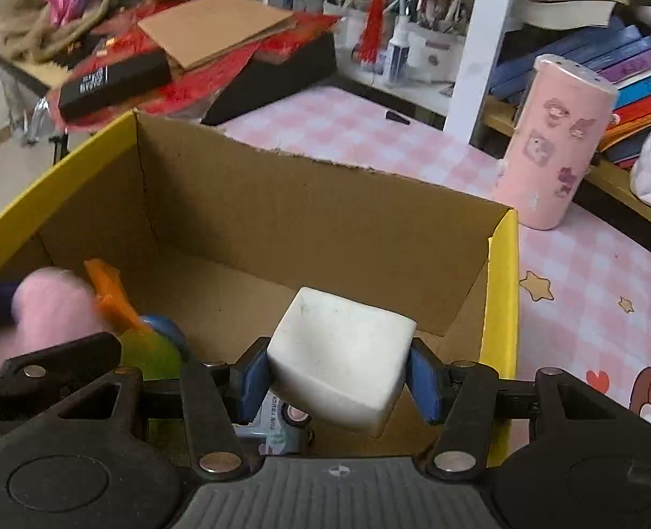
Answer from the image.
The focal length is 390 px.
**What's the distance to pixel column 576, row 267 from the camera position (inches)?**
13.5 in

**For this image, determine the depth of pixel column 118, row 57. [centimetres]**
51.2 cm

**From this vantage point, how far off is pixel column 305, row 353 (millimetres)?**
132 mm

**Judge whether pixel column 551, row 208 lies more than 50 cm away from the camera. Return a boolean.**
false

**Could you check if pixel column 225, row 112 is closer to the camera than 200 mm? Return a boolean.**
false

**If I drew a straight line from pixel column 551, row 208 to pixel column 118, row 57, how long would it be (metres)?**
0.640 m

